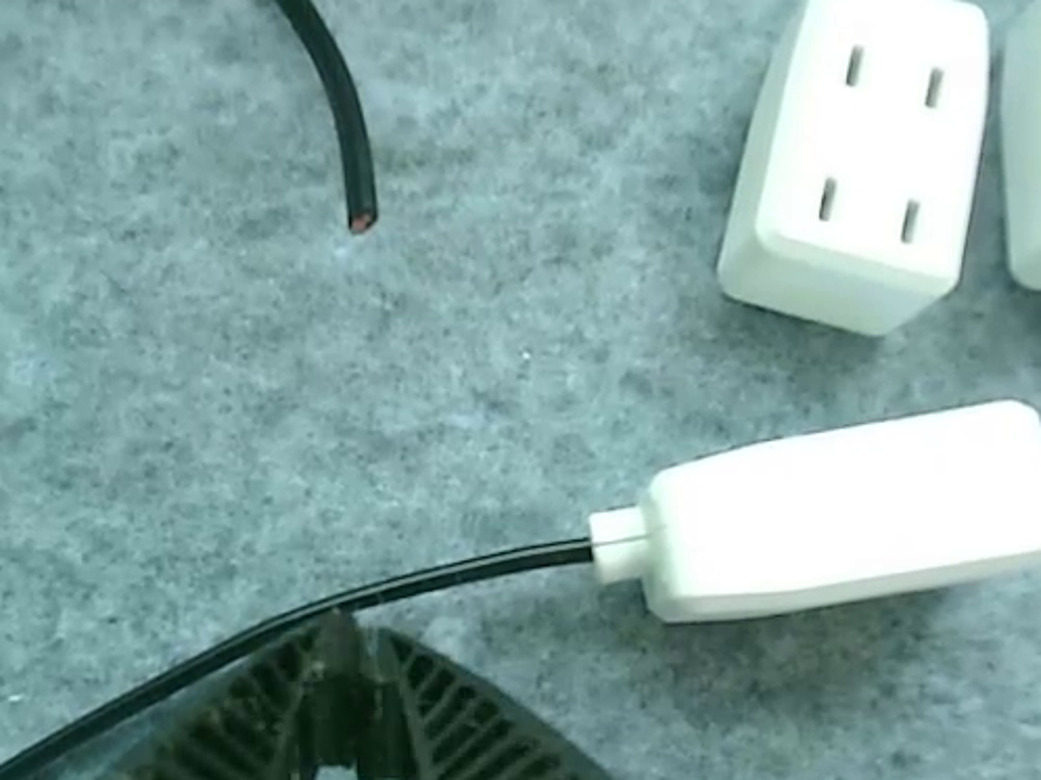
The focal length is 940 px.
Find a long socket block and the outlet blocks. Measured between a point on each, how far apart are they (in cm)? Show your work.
Long socket block: pixel (856, 507), depth ≈ 12.0 cm
Outlet blocks: pixel (856, 153), depth ≈ 13.4 cm
Gap in the image plane ≈ 5.0 cm
Depth gap = 13.4 − 12.0 = 1.4 cm
Distance = √(gap in the image plane² + depth gap²) = √(5.0² + 1.4²) = 5.2 cm
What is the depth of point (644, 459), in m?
0.146
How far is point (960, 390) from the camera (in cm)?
14.7
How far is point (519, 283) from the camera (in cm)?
15.2
